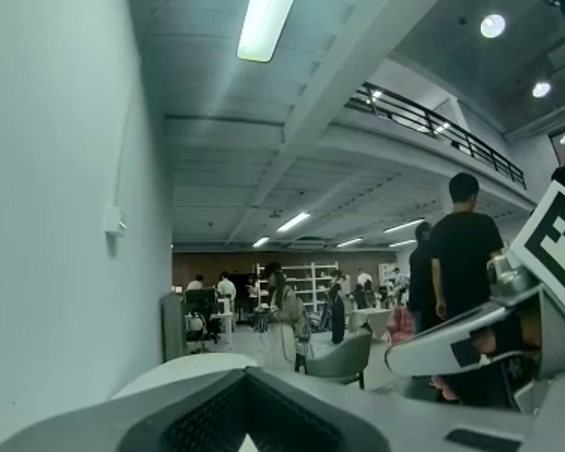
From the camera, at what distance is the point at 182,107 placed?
1700 millimetres

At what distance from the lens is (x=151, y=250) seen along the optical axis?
1267 mm

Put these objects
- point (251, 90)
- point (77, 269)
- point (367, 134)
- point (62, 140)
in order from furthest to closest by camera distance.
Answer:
point (367, 134), point (251, 90), point (77, 269), point (62, 140)

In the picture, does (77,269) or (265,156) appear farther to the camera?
(265,156)

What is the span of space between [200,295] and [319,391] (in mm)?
4272

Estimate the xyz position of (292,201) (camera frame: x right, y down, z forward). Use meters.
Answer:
(0.179, -0.436, 4.151)

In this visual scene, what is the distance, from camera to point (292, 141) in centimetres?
207.0

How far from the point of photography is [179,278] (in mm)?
4610

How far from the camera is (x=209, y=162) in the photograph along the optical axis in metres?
2.631

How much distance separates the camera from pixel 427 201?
466.0 centimetres

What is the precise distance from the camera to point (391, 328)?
11.127 feet

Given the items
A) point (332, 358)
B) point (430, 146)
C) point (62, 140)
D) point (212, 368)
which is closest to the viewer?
point (62, 140)

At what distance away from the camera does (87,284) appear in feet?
1.478

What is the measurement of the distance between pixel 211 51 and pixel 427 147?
2.717 m

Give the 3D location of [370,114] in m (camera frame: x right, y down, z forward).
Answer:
(0.975, -1.219, 2.391)

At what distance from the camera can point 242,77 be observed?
1540 millimetres

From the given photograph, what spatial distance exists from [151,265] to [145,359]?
58.1 cm

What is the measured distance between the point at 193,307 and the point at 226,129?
3004 mm

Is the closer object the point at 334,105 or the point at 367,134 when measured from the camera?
the point at 334,105

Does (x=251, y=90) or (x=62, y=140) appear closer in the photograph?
(x=62, y=140)

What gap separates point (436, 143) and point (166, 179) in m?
3.325

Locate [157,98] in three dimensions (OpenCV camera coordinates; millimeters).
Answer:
(-820, -912, 1334)

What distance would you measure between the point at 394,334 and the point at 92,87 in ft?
13.813
